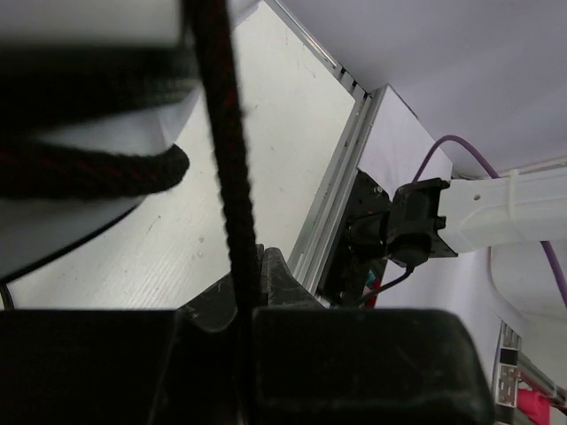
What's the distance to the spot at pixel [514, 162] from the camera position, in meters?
0.637 m or so.
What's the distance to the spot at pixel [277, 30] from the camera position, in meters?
0.475 m or so.
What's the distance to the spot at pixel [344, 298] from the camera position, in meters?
0.455 m or so.
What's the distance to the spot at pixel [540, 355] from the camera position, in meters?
0.790 m or so.
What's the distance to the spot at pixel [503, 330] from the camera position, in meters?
0.714 m or so.
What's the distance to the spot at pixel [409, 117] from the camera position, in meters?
0.628 m or so.
